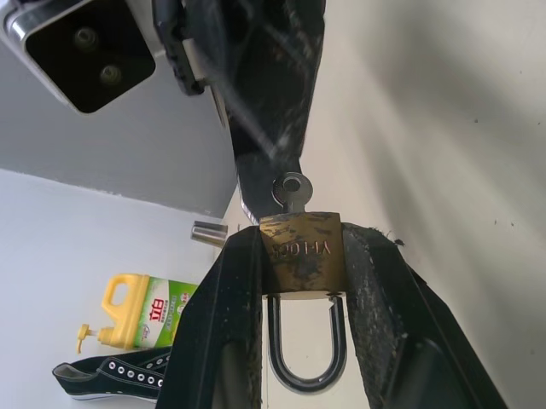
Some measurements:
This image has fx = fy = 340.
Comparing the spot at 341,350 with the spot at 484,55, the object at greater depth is the spot at 484,55.
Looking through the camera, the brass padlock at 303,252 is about 8.9 cm away.
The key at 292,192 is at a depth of 10.6 cm.
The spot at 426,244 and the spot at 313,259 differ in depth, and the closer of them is the spot at 313,259.
